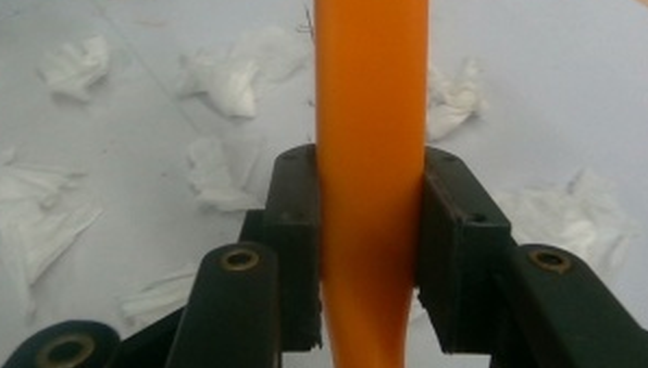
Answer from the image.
Question: quick check: the point at (474, 155) or the orange handle near (370, 62) closer to cam?
Answer: Closer: the orange handle near (370, 62)

Question: Estimate the distance between the camera and the point at (131, 81).
Answer: That's 26.8 cm.

Question: How far away from the viewer does the point at (610, 125) sit?
Answer: Somewhere near 26.7 cm.

Question: From where this photo was taken, how far away is the point at (342, 51)?
Answer: Close to 8.6 cm.

Question: The point at (514, 9): how much farther than the point at (185, 208)?
Answer: About 7.9 cm further away.

Question: i need the depth for the point at (427, 203)
Answer: Its depth is about 9.1 cm.

